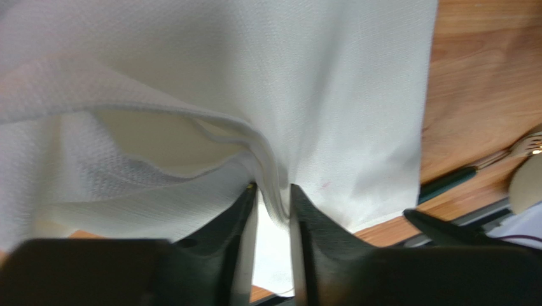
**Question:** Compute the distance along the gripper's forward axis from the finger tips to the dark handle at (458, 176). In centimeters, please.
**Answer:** 6.9 cm

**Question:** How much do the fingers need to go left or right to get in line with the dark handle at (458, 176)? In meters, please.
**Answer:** 0.173 m to the right

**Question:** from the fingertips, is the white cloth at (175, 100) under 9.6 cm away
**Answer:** Yes

